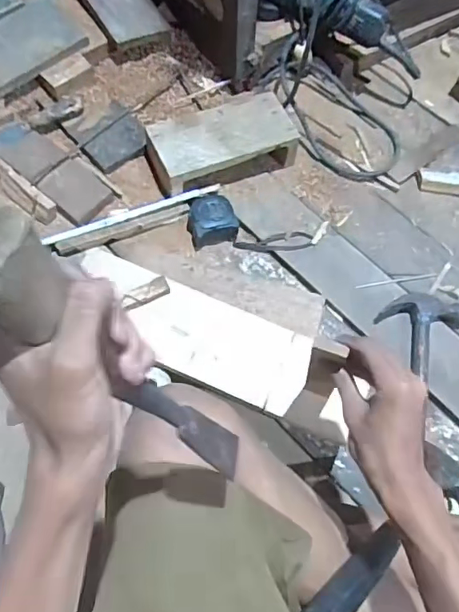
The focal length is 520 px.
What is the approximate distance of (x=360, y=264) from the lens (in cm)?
78.6

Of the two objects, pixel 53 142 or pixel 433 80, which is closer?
pixel 53 142

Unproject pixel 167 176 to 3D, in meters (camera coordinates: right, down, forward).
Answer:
(-0.092, -0.193, 0.775)

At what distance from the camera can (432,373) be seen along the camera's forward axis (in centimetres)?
69.9

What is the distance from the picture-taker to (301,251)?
78.6 centimetres

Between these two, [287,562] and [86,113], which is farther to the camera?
[86,113]

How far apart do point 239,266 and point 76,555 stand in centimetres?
54.1

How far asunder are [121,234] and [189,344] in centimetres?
23.4

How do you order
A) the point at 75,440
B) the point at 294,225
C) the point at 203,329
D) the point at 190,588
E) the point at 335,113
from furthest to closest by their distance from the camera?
the point at 335,113 > the point at 294,225 > the point at 203,329 > the point at 190,588 > the point at 75,440

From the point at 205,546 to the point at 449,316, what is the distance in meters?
0.485

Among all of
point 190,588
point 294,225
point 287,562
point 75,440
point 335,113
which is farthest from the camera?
point 335,113

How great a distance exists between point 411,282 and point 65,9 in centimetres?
72.6

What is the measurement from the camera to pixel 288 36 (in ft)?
2.911

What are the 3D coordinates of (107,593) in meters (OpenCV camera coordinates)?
(-0.101, 0.237, 0.427)

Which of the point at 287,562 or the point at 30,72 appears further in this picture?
the point at 30,72

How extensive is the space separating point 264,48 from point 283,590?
0.818m

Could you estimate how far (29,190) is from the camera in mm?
767

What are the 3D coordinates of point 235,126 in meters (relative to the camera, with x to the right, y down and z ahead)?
(0.009, -0.281, 0.815)

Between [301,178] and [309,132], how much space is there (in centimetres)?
8.9

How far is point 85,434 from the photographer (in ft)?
0.838

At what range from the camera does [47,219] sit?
2.500ft

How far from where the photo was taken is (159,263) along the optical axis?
717 millimetres

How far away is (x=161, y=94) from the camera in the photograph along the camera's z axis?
0.895 m
